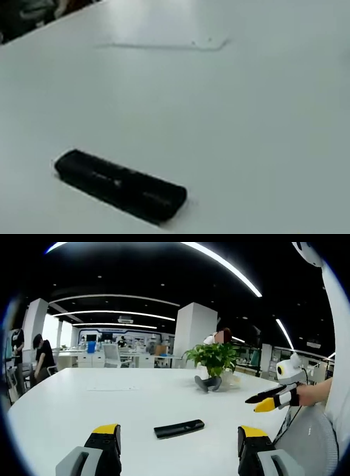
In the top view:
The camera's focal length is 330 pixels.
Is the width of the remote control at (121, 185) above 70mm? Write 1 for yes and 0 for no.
0
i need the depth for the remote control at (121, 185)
About 28.8cm.
